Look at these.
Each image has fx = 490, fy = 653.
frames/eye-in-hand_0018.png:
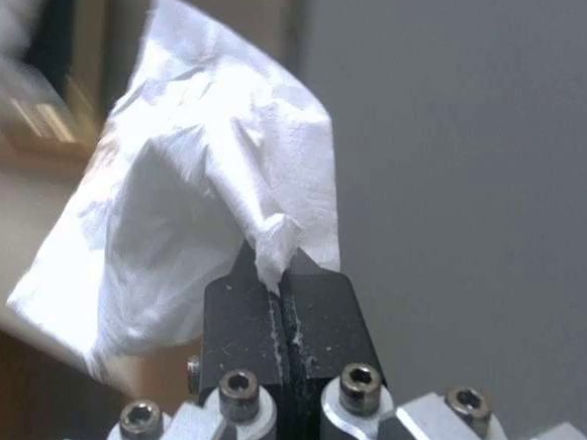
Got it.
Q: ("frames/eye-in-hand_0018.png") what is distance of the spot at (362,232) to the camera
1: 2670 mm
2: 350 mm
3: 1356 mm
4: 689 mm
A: 4: 689 mm
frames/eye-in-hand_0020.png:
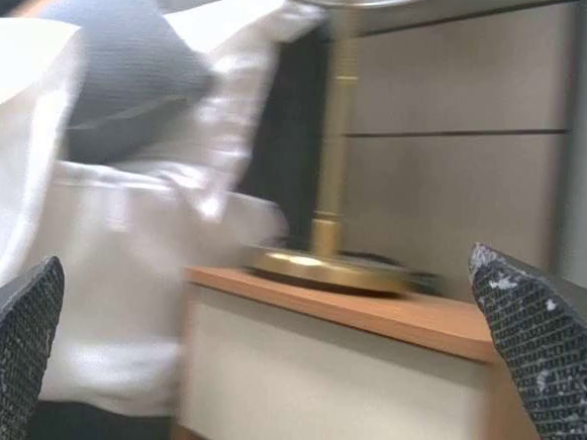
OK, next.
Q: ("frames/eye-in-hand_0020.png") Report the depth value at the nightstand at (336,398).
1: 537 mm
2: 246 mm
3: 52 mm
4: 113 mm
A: 1: 537 mm
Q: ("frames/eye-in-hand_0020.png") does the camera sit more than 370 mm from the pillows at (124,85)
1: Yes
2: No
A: 1: Yes
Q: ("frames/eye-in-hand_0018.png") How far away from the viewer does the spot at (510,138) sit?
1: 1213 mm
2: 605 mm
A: 2: 605 mm
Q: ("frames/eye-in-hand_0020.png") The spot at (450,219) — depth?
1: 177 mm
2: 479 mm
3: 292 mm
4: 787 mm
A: 4: 787 mm
